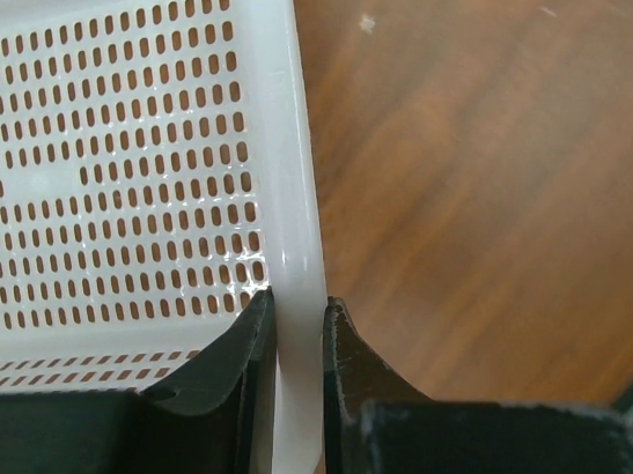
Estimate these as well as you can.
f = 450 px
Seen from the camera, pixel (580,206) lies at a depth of 23.1 cm.
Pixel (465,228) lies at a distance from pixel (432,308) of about 4.9 cm.
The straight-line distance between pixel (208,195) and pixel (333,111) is 8.1 cm.
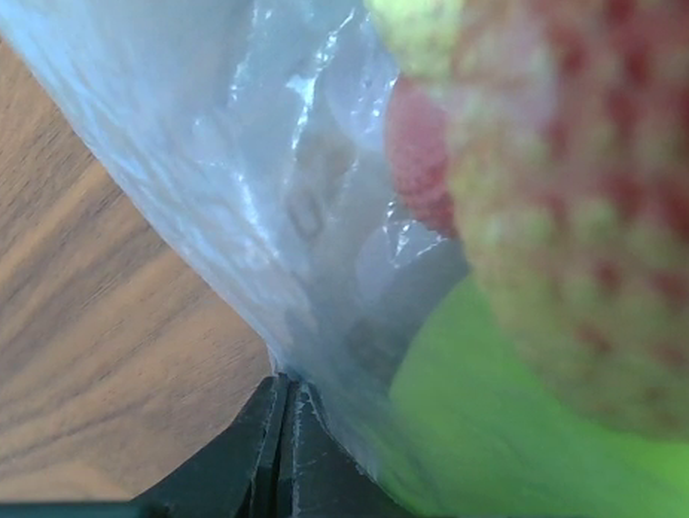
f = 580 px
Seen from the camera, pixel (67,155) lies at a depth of 15.1 cm.
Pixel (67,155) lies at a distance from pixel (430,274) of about 10.0 cm.
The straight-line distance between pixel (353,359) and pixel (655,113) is 8.0 cm.
